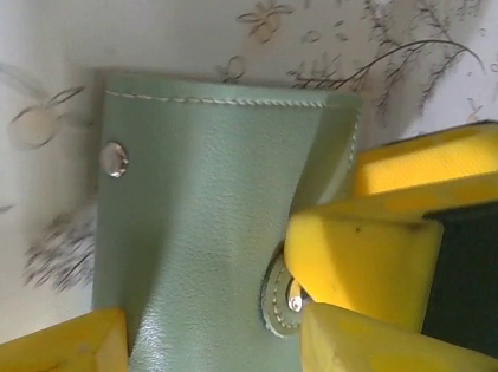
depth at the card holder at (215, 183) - 0.096 m
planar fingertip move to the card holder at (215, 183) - left by 0.000 m, up by 0.026 m
